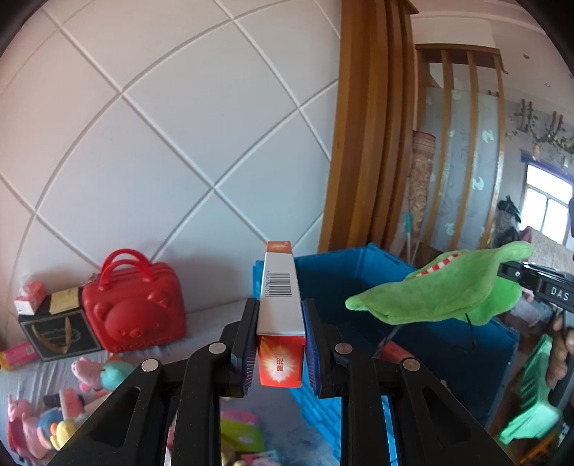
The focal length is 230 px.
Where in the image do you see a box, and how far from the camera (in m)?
(280, 289), 0.132 m

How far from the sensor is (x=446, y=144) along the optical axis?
1.173 m

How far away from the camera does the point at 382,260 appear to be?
656 millimetres

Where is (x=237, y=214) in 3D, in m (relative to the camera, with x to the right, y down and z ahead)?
(-0.168, -0.063, 0.753)

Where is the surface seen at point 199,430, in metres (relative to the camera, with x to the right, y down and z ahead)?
(-0.022, 0.049, 0.037)

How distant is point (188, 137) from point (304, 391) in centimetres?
69.5

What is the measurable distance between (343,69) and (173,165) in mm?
712

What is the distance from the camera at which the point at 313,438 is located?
0.352m

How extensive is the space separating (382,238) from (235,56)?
41.25 inches

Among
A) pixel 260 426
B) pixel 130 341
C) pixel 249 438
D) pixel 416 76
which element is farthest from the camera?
pixel 416 76

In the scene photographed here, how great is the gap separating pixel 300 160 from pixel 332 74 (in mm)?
422

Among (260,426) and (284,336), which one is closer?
(284,336)

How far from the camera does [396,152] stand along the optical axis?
36.17 inches

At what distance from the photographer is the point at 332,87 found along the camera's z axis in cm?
79.0

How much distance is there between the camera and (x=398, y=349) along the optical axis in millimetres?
500

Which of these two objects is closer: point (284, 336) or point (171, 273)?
point (284, 336)

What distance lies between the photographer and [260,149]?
722 millimetres

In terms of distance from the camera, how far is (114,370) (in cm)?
32.8
